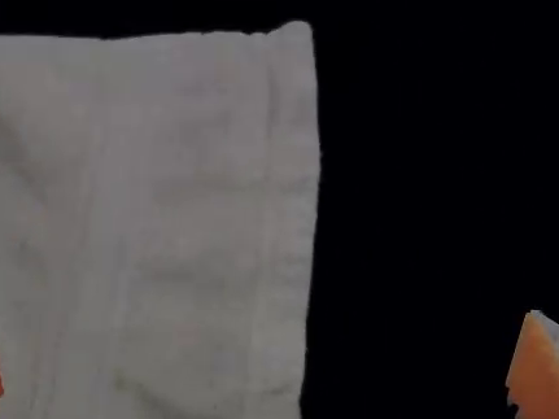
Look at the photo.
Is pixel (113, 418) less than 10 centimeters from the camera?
No.
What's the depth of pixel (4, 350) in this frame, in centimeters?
Its depth is about 23.1 centimeters.
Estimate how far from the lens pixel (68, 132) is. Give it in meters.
Estimated at 0.271 meters.
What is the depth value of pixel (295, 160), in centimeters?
The camera is 25.9 centimeters from pixel (295, 160).
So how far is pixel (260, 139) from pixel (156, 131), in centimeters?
Around 4.0 centimeters, point to point.
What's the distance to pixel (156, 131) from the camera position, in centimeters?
26.9 centimeters from the camera.
